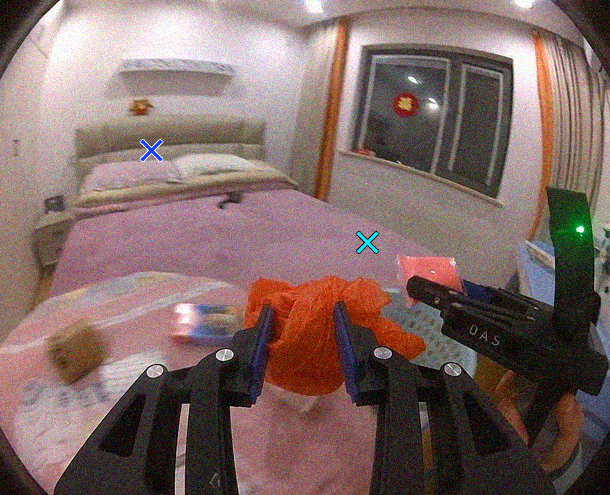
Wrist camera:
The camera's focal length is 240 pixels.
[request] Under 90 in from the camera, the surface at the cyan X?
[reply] yes
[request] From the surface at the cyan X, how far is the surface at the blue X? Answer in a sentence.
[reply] The real-world distance between the surface at the cyan X and the surface at the blue X is approximately 69.8 in.
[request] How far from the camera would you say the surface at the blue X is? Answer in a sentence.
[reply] Looking through the camera, the surface at the blue X is about 58.3 in away.
